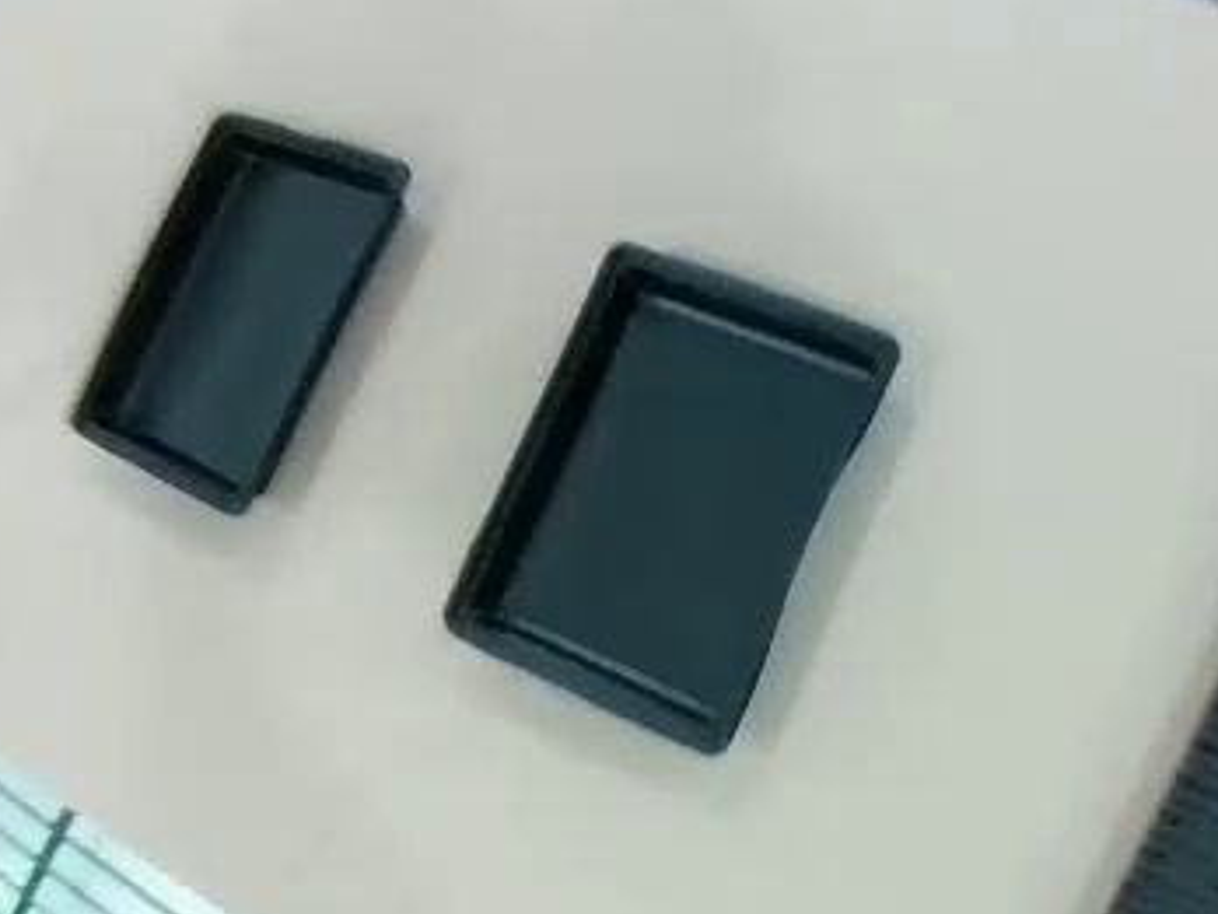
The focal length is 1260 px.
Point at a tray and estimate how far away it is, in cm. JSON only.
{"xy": [708, 404], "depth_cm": 54.6}
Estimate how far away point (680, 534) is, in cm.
54.5
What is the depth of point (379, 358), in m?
0.589
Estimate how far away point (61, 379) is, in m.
0.641
